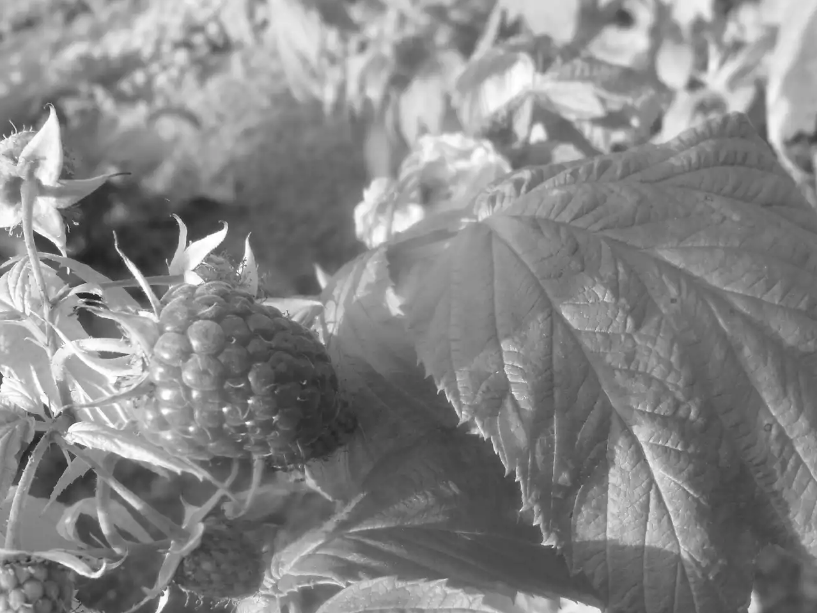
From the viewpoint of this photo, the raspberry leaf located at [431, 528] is 0.181 meters away.
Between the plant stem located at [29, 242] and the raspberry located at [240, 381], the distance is 0.027 meters.
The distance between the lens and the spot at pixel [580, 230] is 0.170 meters.
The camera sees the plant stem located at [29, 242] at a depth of 0.144 meters.
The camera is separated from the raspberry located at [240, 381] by 0.147 meters.
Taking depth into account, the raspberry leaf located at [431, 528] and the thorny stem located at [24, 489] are 0.057 meters apart.
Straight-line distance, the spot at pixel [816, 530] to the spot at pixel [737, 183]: 0.046 meters.
